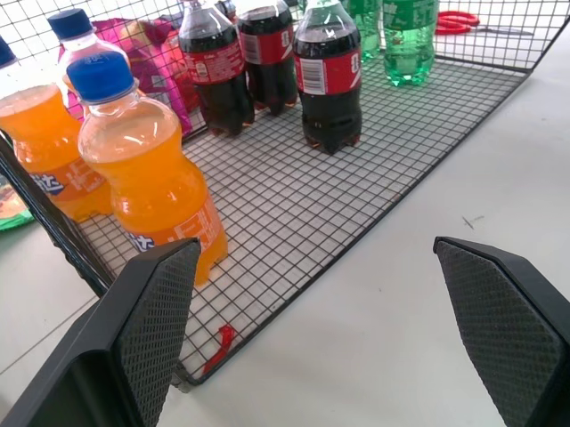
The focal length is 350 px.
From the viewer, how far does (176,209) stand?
217mm

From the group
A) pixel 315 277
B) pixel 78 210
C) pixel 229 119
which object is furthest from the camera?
pixel 229 119

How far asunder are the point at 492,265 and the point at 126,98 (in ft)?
0.597

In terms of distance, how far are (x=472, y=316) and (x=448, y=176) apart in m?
0.250

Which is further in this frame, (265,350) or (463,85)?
(463,85)

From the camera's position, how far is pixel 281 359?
213mm

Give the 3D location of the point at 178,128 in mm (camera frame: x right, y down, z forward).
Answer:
(-60, -52, 201)

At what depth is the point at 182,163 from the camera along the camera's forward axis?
8.43 inches

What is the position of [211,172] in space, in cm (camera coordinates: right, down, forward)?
(-7.6, -4.8, 37.0)

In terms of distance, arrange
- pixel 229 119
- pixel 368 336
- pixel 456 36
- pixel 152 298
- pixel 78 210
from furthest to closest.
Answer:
pixel 456 36
pixel 229 119
pixel 78 210
pixel 368 336
pixel 152 298

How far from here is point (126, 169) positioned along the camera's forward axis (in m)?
0.190

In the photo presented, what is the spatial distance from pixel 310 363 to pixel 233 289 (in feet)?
0.260

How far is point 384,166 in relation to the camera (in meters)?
0.332

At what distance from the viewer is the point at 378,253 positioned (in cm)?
26.0

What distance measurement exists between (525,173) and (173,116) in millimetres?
288

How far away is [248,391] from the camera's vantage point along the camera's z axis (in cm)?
20.2

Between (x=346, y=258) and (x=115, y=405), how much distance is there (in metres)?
0.214

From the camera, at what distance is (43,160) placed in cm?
28.8

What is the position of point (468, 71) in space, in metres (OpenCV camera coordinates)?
(0.240, -0.191, 0.447)

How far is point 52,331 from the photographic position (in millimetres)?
260

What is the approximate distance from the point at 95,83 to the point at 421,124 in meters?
0.317

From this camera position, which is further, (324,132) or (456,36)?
(456,36)

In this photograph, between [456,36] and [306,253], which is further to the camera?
[456,36]
